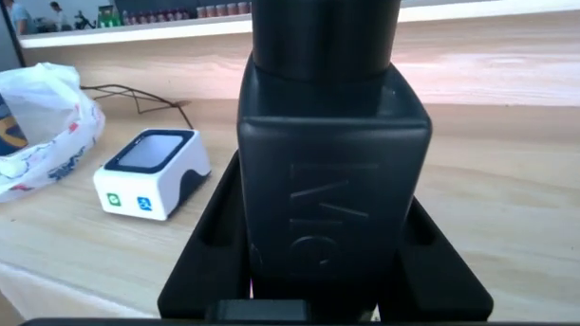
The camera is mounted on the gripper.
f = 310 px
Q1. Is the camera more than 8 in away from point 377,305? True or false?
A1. false

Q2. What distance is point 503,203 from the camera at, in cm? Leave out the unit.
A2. 32.4

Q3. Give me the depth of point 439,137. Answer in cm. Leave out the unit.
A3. 44.9

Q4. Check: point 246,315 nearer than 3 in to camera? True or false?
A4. true

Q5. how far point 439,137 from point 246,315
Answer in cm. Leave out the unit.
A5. 45.0

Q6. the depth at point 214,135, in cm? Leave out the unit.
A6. 54.9

